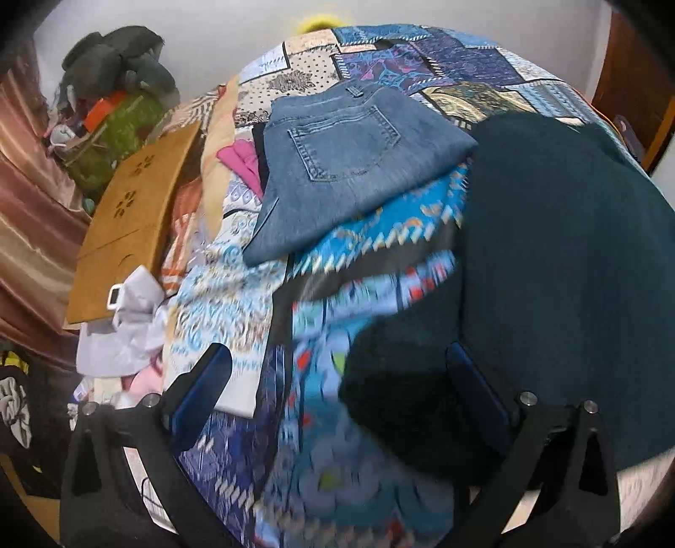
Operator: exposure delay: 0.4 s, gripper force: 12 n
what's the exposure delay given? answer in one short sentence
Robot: the exposure delay is 0.4 s.
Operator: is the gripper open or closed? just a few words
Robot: it's open
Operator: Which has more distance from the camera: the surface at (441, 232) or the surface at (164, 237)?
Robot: surface at (164, 237)
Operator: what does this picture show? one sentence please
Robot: a gripper is over a bed with a colorful patchwork cover, where folded jeans and a dark garment are lying, with a cluttered pile of things off to the left.
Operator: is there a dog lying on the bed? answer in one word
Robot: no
